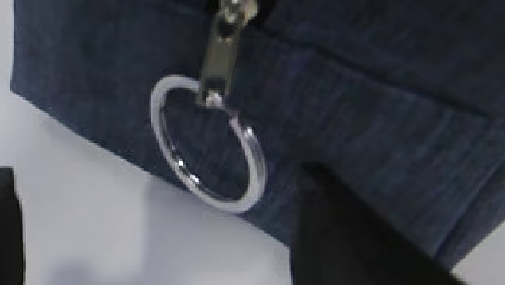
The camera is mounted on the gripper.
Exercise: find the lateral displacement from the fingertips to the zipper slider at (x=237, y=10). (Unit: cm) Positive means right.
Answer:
+1.4
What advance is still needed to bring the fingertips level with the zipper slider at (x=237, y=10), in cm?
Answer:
0.9
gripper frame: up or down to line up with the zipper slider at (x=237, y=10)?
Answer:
up
